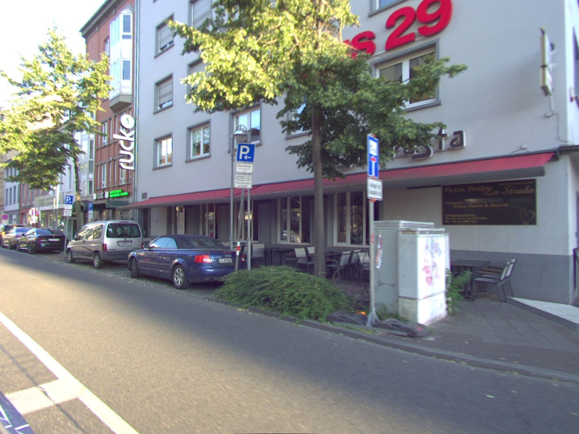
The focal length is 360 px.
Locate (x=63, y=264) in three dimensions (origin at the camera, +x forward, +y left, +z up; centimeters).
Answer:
(1466, 934, -193)

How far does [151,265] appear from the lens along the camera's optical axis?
996 cm

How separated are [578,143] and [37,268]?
645 inches

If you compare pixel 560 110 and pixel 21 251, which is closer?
pixel 560 110

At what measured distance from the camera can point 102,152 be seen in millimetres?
24678

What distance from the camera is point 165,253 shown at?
958 centimetres

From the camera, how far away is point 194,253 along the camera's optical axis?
8.79 meters

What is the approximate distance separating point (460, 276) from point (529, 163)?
2.43m

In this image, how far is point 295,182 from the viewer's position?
1227 cm

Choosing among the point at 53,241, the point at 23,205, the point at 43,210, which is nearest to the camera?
the point at 53,241

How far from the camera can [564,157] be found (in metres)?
7.70

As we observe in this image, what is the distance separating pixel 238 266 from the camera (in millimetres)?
9392

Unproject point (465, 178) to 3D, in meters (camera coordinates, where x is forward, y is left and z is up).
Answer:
(7.16, -3.44, 0.74)

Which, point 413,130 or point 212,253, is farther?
point 212,253

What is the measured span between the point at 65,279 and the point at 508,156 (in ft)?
39.5

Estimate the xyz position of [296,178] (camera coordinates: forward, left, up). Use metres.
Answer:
(12.65, -0.24, 1.31)

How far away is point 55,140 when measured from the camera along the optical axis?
53.0 ft

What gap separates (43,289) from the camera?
8545 mm

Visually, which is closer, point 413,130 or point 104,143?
point 413,130

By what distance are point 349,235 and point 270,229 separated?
128 inches

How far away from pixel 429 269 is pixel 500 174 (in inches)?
97.4

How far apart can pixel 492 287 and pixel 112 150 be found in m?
23.0

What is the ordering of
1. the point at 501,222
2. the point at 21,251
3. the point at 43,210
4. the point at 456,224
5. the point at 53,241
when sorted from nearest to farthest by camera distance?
1. the point at 501,222
2. the point at 456,224
3. the point at 53,241
4. the point at 21,251
5. the point at 43,210
